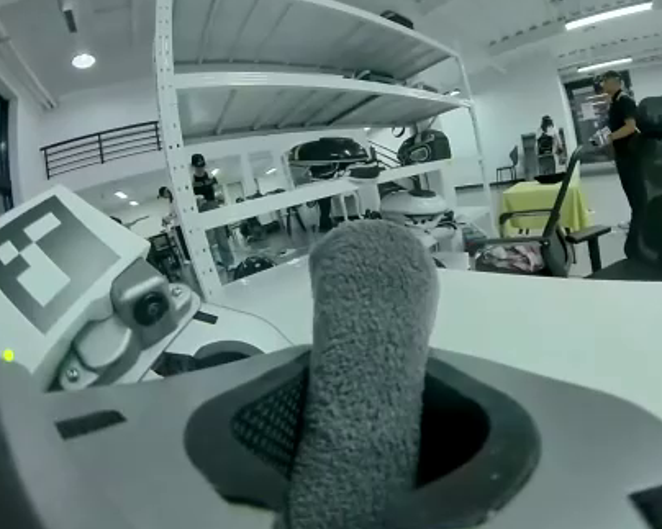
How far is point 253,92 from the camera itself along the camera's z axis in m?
0.79

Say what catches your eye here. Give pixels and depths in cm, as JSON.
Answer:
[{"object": "grey cloth", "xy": [364, 357], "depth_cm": 6.9}]

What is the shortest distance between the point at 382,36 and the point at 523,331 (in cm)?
164.7

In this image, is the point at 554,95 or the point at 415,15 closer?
the point at 415,15

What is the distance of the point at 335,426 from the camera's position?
2.86 inches

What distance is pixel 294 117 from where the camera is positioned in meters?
1.22

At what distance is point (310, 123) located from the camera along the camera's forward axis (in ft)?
4.61

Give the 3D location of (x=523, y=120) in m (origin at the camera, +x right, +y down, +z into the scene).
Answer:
(3.908, -2.842, 3.586)

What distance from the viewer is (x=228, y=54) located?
3.326 feet

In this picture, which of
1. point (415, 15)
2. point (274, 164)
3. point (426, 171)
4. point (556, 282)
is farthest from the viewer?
point (274, 164)

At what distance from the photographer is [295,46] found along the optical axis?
3.536ft

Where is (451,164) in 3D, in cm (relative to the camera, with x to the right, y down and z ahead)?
(72.9, -59.6, 130.6)

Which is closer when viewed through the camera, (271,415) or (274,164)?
(271,415)

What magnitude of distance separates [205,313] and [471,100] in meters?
2.15

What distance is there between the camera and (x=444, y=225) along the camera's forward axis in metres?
1.33

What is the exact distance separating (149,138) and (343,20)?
648.9 cm

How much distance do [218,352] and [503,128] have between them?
5.97 meters

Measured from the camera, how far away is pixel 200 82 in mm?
588
